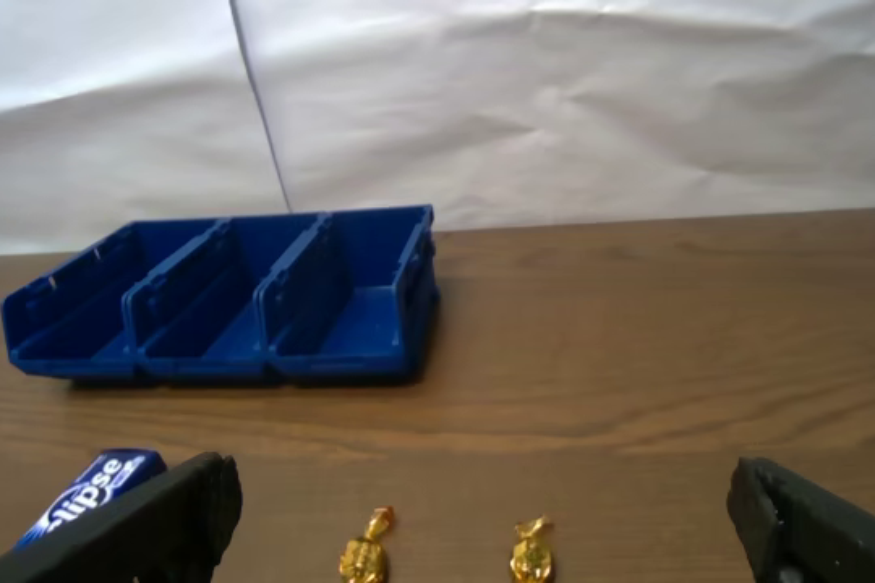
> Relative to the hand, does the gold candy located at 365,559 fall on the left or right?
Easy: left.
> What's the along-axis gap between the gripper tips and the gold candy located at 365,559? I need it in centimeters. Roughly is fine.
Estimated 10 centimeters.
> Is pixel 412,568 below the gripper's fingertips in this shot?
Yes.
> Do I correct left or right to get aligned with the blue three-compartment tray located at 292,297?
That's left.
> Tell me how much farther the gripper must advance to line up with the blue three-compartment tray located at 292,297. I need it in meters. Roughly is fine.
Looks like 0.27 meters.
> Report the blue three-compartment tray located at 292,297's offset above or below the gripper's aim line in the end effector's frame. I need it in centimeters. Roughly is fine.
Move the gripper 11 centimeters down.
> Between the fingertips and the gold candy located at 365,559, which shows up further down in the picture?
In the picture, the gold candy located at 365,559 appears further down.
